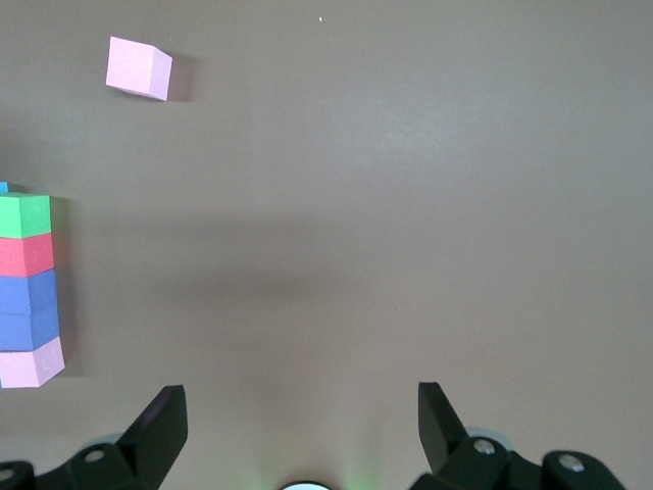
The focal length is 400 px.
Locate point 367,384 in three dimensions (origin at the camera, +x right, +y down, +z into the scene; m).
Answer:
(0.066, 0.235, 0.673)

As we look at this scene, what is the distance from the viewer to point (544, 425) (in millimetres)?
679

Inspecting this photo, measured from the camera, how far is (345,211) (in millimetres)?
616

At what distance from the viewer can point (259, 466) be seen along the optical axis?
0.712m

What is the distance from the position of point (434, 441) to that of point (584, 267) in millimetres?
615

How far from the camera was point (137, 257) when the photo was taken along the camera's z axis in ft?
2.101

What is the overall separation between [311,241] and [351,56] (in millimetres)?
280

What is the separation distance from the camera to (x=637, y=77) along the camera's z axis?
1.857 ft

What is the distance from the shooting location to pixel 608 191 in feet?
1.962

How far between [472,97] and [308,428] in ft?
1.984

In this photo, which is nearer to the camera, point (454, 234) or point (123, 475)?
point (123, 475)

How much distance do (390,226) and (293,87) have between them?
25.5cm

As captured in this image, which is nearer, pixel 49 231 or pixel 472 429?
pixel 49 231

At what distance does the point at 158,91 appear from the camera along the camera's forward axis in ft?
1.844

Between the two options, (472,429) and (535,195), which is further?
(472,429)

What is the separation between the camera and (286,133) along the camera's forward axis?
0.595 metres

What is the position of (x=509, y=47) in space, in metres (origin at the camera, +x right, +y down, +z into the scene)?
(0.260, -0.287, 0.563)

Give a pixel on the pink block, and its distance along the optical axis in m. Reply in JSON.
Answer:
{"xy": [140, 67], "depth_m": 0.526}
